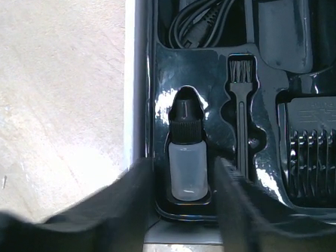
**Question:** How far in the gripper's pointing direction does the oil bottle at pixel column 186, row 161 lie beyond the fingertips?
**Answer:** 0.5 cm

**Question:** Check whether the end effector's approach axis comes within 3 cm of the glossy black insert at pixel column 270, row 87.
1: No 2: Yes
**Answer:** 1

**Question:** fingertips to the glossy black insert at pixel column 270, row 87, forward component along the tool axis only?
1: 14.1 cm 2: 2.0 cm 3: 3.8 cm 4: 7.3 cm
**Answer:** 3

